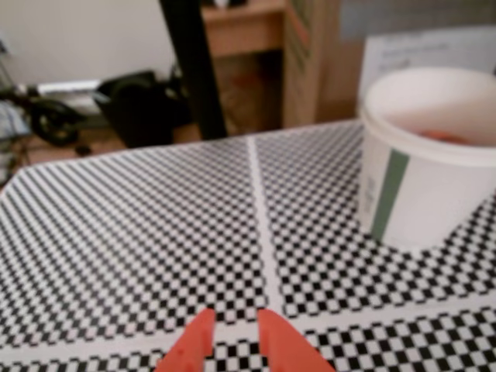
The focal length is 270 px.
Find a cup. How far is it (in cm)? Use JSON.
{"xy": [425, 187], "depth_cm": 15.2}
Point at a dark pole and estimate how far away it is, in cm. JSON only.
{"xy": [193, 70], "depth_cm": 26.8}
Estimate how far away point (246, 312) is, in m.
0.172
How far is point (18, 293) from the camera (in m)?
0.194
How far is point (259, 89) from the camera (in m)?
1.031
